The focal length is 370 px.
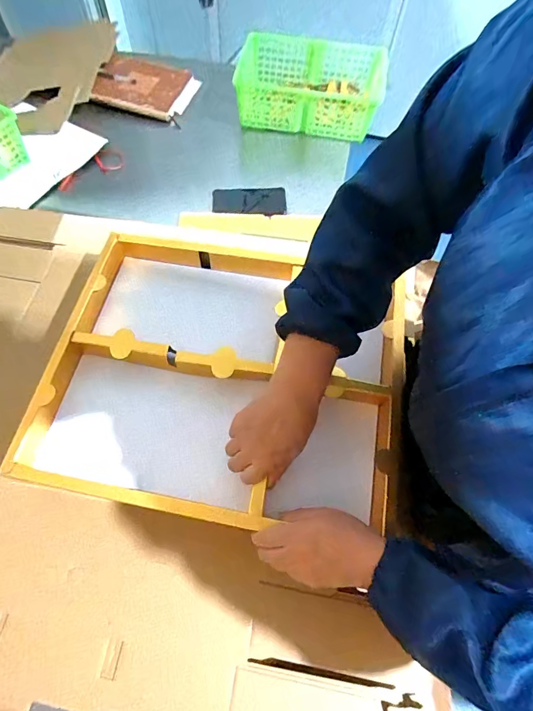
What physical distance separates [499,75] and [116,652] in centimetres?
61.3

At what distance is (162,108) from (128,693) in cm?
114.8

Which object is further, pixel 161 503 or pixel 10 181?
pixel 10 181

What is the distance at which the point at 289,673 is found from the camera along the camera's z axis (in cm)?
38.4

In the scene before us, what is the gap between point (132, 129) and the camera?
913 mm

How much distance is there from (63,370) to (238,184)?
1.903 ft

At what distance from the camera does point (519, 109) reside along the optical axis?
0.806 ft

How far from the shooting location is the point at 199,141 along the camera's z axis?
38.70 inches

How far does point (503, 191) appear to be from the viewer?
0.247m

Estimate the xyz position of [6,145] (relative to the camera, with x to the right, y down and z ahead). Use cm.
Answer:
(-56.1, -44.3, 80.6)

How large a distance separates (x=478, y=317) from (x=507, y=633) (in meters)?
0.251

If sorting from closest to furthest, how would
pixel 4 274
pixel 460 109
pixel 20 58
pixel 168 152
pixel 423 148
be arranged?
pixel 460 109, pixel 423 148, pixel 4 274, pixel 168 152, pixel 20 58

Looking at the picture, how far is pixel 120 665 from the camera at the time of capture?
0.374m

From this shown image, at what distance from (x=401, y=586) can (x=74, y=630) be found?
14.60 inches

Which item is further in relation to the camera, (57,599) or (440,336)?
(57,599)

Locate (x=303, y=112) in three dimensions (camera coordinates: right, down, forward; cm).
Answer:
(8.0, -55.5, 92.6)

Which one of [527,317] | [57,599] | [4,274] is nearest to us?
[527,317]

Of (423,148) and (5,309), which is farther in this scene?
(5,309)

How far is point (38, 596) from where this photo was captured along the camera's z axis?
39.8 cm

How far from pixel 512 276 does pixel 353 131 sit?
2.829 ft

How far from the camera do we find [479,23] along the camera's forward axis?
5.541 ft

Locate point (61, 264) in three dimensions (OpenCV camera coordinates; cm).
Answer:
(-36.1, -15.4, 64.1)

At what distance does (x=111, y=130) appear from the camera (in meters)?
0.904
